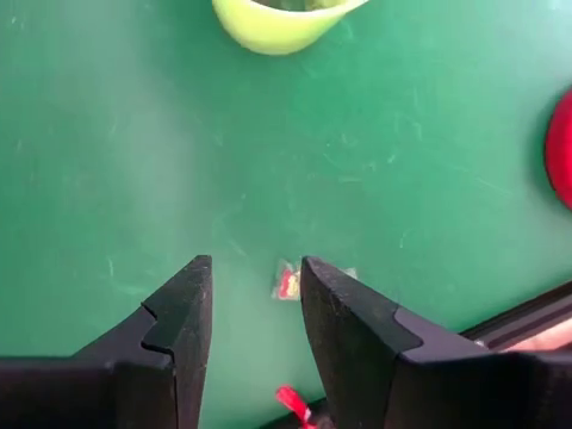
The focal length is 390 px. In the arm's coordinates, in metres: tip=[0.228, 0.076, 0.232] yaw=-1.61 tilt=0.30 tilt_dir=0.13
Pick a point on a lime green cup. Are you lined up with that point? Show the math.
Lime green cup: at (274, 31)
Going straight down, the gripper lands at: (255, 215)
Error right in the image: about 0.013 m
Error up in the image: about 0.136 m
Image right, in the arm's axes = (cos(yaw), sin(yaw)) = (cos(-1.61), sin(-1.61)) = (-0.039, -0.999)
Image up, in the arm's axes = (-sin(yaw), cos(yaw)) = (0.999, -0.039)
Move = error right * image right + error up * image up = 0.013 * (-0.039, -0.999) + 0.136 * (0.999, -0.039) = (0.135, -0.018) m
Target = tip + move = (0.228, 0.076) + (0.135, -0.018) = (0.363, 0.058) m
Distance to move = sqrt(0.135^2 + (-0.018)^2) = 0.136 m
Lined up (within 0.02 m)? 0.136 >= 0.02, so no
